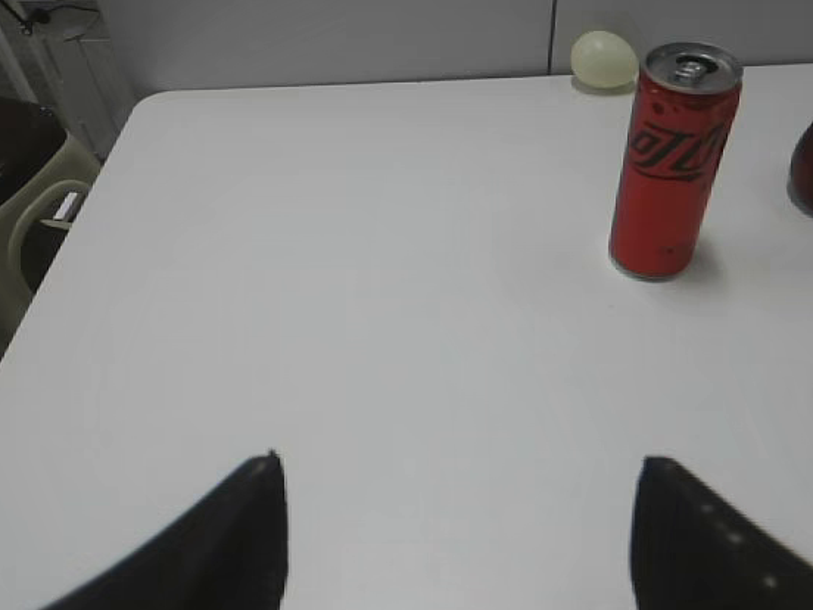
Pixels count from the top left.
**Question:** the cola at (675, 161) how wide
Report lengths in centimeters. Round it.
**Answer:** 5

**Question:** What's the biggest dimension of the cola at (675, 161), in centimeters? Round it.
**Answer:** 14

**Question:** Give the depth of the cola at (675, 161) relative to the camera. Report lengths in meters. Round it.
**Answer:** 0.39

